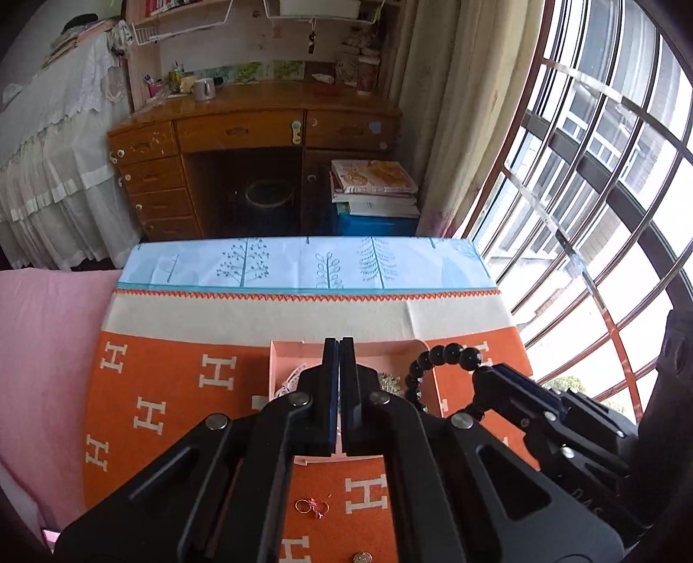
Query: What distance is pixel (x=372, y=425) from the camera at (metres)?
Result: 0.069
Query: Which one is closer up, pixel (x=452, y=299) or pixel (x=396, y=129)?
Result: pixel (x=452, y=299)
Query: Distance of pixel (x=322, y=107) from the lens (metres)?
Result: 0.784
